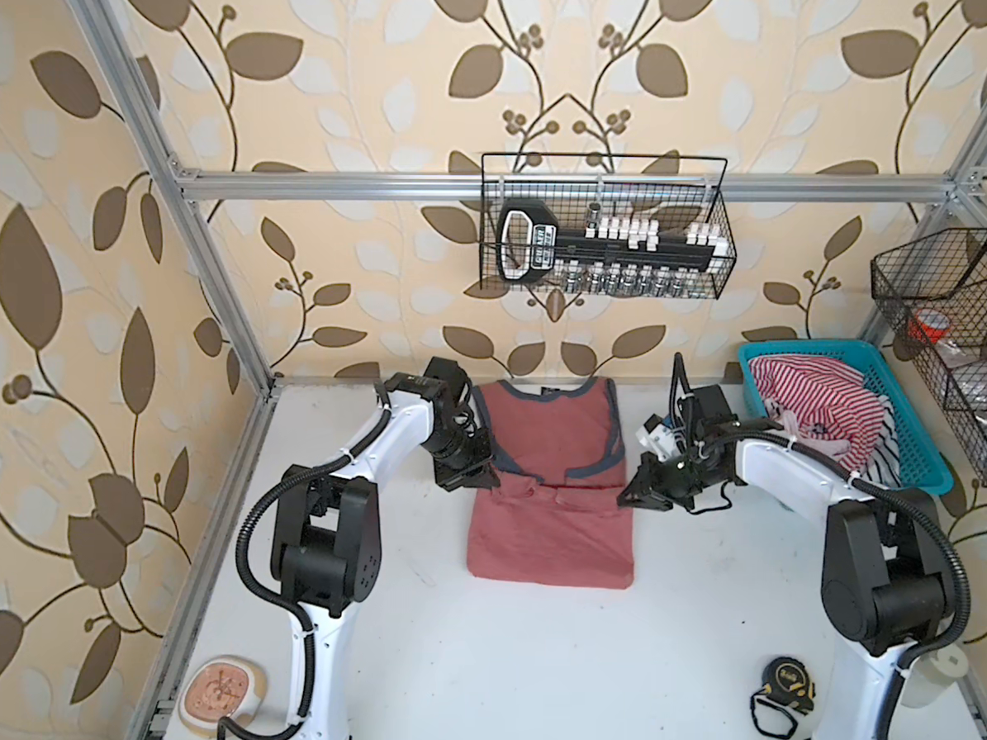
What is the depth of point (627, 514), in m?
0.95
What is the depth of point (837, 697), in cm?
62.2
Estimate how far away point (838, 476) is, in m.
0.60
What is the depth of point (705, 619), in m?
0.92
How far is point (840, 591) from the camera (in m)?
0.56
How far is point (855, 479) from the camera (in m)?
0.57
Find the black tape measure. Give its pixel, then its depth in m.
(786, 680), 0.831 m
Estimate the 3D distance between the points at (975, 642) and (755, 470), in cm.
54.8
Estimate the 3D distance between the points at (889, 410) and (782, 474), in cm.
55.5
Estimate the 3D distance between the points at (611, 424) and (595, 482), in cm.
14.8
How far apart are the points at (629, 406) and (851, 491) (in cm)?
64.2
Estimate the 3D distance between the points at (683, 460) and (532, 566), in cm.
28.6
